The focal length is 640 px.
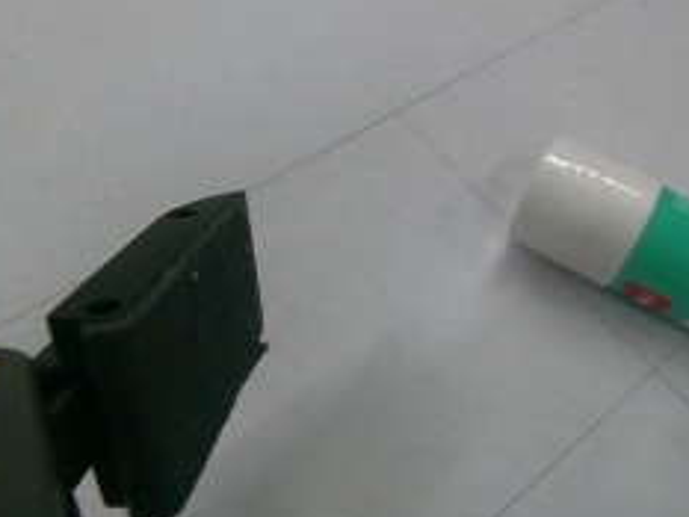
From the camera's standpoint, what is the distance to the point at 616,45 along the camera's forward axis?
183 mm

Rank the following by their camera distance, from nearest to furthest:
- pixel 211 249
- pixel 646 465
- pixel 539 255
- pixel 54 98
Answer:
pixel 211 249, pixel 646 465, pixel 539 255, pixel 54 98

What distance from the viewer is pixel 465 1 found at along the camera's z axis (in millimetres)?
191

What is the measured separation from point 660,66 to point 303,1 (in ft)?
0.345

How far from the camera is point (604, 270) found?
0.126m

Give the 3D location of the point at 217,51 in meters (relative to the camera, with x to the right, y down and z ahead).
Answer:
(-0.032, -0.054, 0.178)

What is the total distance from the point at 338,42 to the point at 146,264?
116 millimetres

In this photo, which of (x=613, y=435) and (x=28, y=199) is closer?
(x=613, y=435)

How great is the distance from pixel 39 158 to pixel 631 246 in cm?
13.2

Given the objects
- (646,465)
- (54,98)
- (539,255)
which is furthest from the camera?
(54,98)

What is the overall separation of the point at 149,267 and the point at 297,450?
0.055m

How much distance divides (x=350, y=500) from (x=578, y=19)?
154mm

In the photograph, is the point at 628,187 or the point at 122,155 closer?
the point at 628,187

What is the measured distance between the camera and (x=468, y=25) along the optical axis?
0.186 meters

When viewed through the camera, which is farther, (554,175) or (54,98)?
(54,98)

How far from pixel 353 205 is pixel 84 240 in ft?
0.191

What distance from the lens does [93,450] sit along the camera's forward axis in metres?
0.078

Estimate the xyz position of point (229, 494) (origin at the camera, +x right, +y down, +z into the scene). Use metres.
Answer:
(-0.021, 0.043, 0.118)

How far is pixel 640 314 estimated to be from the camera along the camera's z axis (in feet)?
0.448

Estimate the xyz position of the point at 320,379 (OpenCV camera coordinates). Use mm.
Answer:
(-4, 24, 130)

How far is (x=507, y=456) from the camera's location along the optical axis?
121 mm

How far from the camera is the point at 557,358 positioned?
131 millimetres

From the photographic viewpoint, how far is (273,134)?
0.536ft
